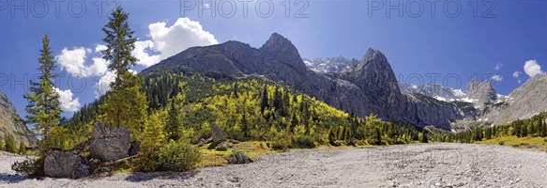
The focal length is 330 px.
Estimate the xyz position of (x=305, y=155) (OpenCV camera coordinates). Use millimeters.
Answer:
(4463, 8602, 46104)

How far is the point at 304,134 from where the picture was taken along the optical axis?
76056 mm

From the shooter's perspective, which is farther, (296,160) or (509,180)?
(296,160)

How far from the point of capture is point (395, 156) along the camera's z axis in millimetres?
38830

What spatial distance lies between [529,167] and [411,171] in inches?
393

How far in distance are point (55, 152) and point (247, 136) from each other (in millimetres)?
49890

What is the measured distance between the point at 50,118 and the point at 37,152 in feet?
9.58

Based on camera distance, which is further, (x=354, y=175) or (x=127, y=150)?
(x=127, y=150)

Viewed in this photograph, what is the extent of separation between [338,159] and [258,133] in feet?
118

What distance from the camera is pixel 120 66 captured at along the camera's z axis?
35.2 m

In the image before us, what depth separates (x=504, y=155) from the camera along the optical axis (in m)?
34.2

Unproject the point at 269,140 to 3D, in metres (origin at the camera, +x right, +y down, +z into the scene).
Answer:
(-0.78, 9.79, 69.34)

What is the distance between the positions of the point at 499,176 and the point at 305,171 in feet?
45.7

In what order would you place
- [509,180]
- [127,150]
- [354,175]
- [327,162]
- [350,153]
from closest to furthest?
[509,180], [354,175], [127,150], [327,162], [350,153]

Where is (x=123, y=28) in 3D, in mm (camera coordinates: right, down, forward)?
(-16045, -6963, 35133)

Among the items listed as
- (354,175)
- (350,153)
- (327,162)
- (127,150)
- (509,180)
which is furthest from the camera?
(350,153)

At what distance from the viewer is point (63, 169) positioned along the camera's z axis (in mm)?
24902

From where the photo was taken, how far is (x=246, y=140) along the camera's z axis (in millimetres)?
70878

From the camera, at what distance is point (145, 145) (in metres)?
28.7

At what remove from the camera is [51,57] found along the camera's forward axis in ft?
96.9

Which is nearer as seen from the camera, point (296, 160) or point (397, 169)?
point (397, 169)

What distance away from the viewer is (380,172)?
84.4 ft

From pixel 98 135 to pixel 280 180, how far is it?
55.2 feet
